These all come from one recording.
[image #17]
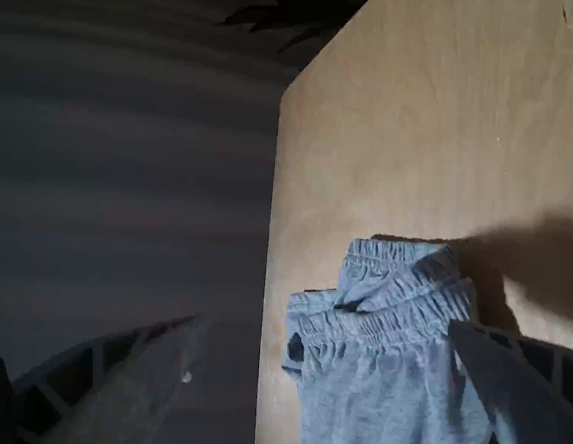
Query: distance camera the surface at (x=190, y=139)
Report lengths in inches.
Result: 37.7
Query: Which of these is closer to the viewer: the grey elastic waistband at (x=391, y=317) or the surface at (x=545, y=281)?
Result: surface at (x=545, y=281)
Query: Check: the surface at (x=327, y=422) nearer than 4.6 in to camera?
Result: No
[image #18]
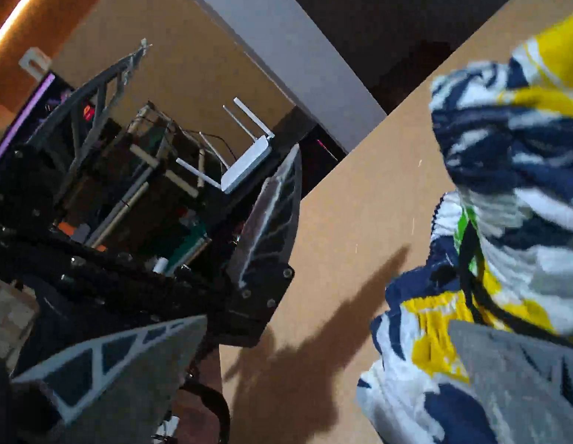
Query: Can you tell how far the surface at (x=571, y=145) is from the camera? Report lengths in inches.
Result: 3.5
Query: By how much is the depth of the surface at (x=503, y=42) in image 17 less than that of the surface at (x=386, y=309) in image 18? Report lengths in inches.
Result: 2.6
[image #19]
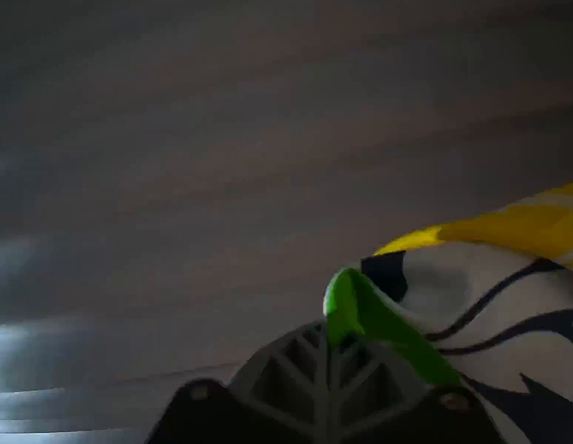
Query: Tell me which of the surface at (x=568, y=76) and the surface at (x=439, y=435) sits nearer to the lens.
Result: surface at (x=439, y=435)
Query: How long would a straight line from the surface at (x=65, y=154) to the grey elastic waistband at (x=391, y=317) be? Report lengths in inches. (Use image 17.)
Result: 36.6
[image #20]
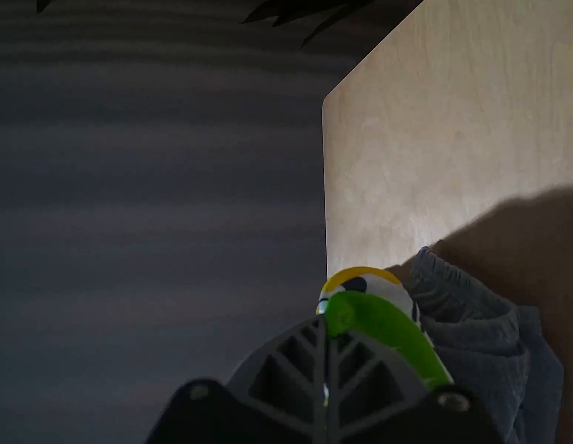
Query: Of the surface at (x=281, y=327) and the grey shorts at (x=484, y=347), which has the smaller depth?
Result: grey shorts at (x=484, y=347)
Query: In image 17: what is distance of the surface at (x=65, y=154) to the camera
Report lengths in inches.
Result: 33.8
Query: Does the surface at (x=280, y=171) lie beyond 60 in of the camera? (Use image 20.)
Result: No
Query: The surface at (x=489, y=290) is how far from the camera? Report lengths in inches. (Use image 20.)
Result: 7.9
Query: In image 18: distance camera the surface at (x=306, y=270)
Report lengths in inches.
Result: 12.5
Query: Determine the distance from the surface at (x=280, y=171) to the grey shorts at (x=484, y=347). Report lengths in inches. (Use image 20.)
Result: 34.4
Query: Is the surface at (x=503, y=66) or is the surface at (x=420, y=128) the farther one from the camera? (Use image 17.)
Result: surface at (x=420, y=128)
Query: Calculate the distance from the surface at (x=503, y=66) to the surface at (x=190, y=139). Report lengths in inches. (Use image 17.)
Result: 34.8
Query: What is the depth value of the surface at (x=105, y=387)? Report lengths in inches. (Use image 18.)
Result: 2.7
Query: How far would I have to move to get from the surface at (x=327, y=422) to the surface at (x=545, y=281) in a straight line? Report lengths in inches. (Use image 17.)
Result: 5.6
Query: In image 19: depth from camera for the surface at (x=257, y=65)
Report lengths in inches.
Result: 28.1
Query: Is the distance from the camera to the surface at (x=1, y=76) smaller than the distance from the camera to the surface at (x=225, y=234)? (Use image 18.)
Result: No
